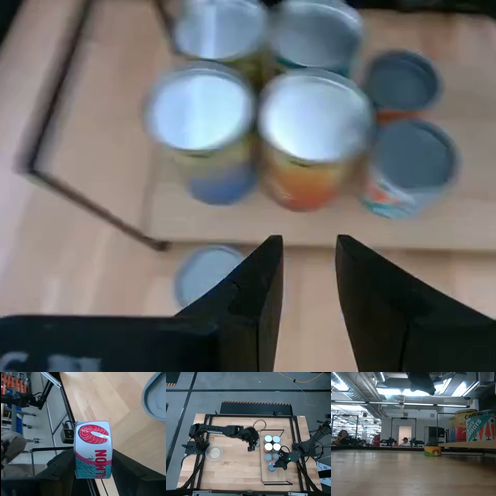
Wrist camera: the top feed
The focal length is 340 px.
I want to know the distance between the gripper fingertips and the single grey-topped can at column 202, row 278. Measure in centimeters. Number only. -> 20.1
